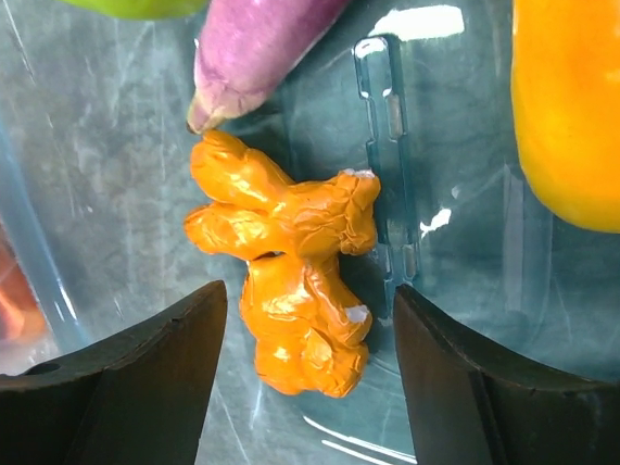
Distance of the surface at <554, 209> from the lens? Use a full sentence.
In camera coordinates, the surface at <554, 209> has a depth of 108 millimetres.

Can you tell if the surface at <201, 216> is closer to the camera than the surface at <14, 174>? (Y/N)
Y.

Where along the depth axis is the surface at <526, 84>, counting from the camera? Tell me briefly.
The depth at the surface at <526, 84> is 97 millimetres.

Need depth of the surface at <155, 387> from the camera. Use a full sentence.
The camera sees the surface at <155, 387> at a depth of 89 millimetres.

Which sits in front relative to the camera, the surface at <458, 308> or the surface at <443, 77>? Use a full sentence.
Of the surface at <443, 77> and the surface at <458, 308>, the one nearer the lens is the surface at <443, 77>.

